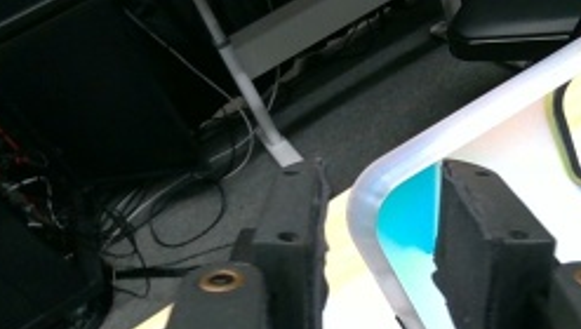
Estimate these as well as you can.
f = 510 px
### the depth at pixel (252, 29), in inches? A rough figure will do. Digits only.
60

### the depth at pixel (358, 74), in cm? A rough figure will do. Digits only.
186

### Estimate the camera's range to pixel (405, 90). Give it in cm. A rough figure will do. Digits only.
164

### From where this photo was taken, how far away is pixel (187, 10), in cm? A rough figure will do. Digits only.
172

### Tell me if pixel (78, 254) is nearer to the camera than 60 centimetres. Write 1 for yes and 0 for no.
0

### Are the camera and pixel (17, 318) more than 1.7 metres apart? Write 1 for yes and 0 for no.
0

